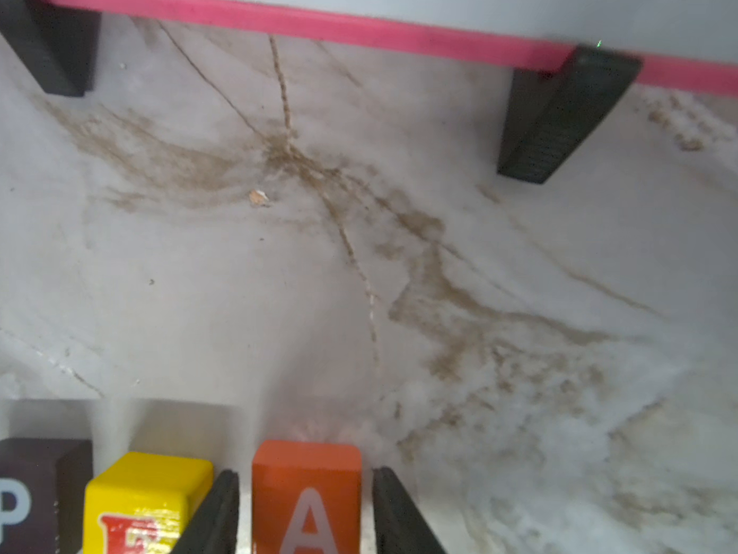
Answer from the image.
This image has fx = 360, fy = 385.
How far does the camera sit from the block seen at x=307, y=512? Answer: 0.086 m
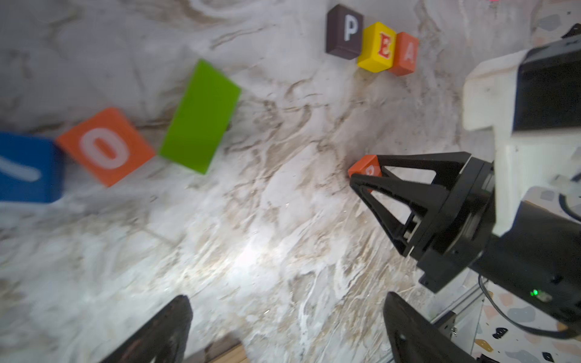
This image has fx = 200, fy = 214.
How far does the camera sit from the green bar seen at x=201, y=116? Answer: 0.126 m
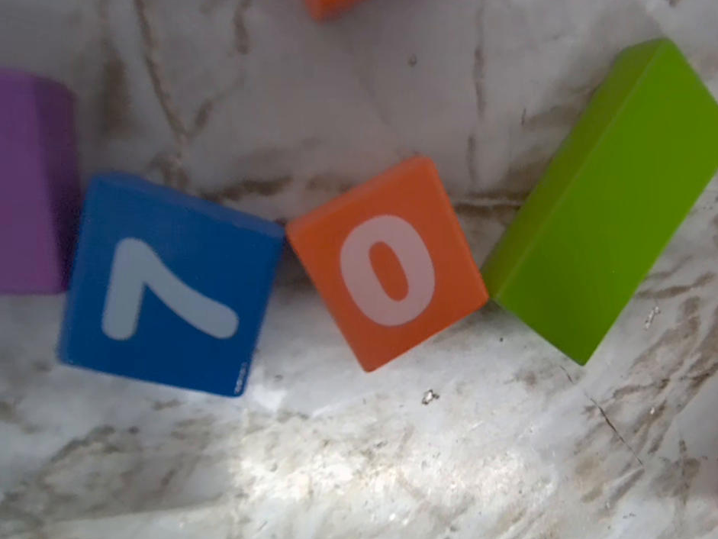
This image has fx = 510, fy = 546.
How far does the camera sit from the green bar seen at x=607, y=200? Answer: 0.101 m
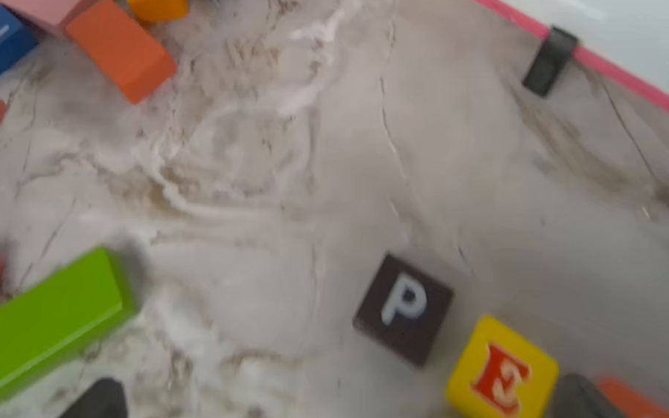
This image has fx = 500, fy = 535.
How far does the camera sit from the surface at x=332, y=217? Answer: 0.227 m
